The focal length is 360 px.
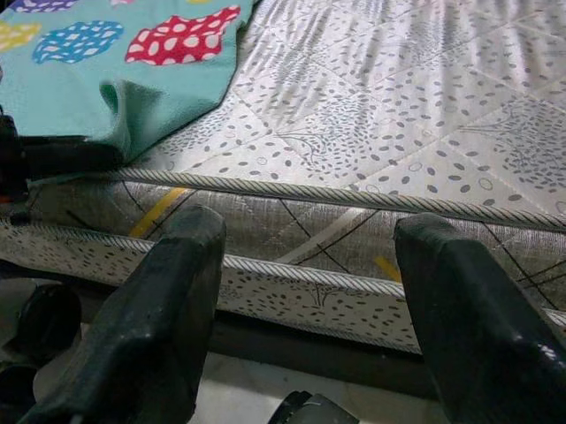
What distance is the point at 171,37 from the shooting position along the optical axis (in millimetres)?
459

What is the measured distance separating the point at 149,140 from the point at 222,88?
10.2cm

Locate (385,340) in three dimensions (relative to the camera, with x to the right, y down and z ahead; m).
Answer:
(0.106, 0.136, 0.373)

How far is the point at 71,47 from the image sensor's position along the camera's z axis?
521 mm

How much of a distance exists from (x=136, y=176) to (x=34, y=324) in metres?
0.214

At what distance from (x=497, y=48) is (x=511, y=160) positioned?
172 mm

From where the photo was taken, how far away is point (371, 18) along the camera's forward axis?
45.6 centimetres

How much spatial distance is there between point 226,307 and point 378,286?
200 mm

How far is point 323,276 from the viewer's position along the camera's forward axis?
0.986 ft

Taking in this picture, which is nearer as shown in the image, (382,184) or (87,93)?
(382,184)

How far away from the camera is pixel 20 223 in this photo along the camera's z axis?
0.373 m

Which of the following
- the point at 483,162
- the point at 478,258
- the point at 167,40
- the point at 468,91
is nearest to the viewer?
the point at 478,258

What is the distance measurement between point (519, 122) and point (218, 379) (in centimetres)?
57.1

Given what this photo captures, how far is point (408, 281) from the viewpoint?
0.094 meters

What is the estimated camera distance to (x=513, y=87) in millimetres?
334

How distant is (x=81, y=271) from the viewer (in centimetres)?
46.1

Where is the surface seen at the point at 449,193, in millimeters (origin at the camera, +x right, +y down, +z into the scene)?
(123, -11, 266)

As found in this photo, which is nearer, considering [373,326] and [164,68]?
[373,326]

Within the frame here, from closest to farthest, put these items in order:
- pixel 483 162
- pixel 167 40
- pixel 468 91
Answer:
pixel 483 162
pixel 468 91
pixel 167 40

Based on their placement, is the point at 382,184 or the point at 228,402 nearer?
the point at 382,184

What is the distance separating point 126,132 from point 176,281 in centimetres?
30.4

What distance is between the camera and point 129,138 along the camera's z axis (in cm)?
33.2

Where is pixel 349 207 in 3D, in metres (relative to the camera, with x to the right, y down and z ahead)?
(0.051, -0.001, 0.274)
